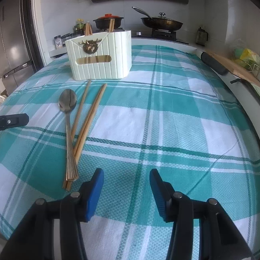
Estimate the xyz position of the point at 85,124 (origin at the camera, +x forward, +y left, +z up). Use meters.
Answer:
(0.183, 0.069, 0.009)

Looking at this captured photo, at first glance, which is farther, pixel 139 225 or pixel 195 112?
pixel 195 112

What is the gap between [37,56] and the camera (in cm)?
61.1

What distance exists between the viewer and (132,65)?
364 mm

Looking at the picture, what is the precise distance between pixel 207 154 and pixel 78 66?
1.114 feet

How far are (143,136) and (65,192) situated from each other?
0.412 feet

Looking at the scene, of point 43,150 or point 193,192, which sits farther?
point 43,150

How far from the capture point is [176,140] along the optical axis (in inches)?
6.47

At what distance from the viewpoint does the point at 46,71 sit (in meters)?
0.435

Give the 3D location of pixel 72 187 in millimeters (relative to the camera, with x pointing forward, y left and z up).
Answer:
(120, 67, -66)

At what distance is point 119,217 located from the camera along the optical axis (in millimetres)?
100

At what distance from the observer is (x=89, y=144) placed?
0.535ft

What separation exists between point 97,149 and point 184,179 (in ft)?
0.382

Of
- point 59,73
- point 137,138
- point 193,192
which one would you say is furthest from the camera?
point 59,73

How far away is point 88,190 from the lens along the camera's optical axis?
3.04 inches

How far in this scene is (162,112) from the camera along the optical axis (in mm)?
205

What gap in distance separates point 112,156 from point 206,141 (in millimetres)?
141
